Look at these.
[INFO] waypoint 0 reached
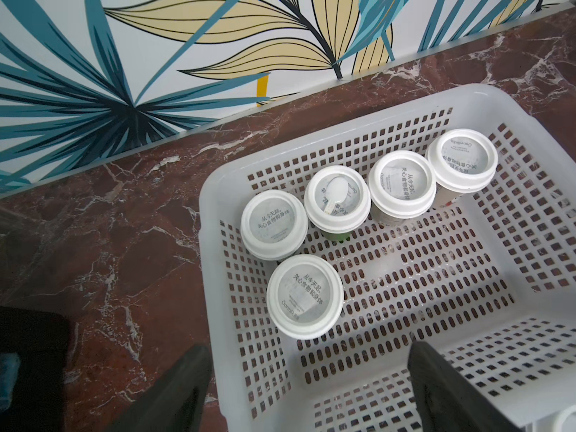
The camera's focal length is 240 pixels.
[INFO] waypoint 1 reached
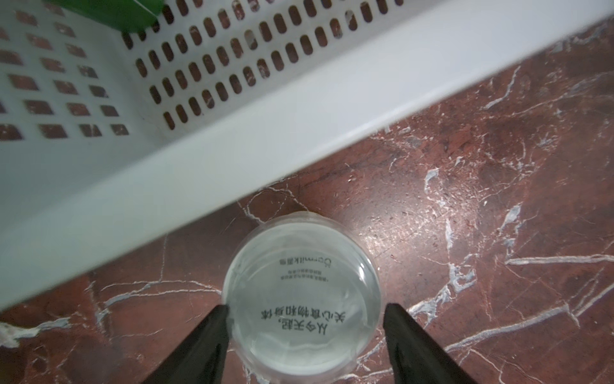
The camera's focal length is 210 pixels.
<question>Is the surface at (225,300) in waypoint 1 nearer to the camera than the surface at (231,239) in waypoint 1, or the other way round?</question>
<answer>surface at (225,300) in waypoint 1</answer>
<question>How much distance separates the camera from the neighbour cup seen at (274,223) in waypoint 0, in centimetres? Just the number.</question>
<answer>25.4</answer>
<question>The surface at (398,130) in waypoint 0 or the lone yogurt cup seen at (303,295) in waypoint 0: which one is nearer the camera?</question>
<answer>lone yogurt cup seen at (303,295) in waypoint 0</answer>
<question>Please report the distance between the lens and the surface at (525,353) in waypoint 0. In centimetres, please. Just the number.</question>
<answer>19.2</answer>
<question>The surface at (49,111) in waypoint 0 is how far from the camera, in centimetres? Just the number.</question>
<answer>38.0</answer>
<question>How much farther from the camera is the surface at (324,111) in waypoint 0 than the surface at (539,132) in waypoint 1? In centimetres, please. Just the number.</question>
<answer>26.9</answer>
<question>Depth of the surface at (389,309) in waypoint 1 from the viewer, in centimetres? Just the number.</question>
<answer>9.1</answer>
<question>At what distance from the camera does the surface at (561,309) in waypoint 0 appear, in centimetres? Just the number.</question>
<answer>21.8</answer>
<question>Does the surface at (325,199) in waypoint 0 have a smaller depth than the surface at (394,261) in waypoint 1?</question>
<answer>no</answer>
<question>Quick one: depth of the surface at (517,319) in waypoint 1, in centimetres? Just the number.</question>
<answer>16.1</answer>
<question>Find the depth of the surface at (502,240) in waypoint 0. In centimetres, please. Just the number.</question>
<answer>27.0</answer>
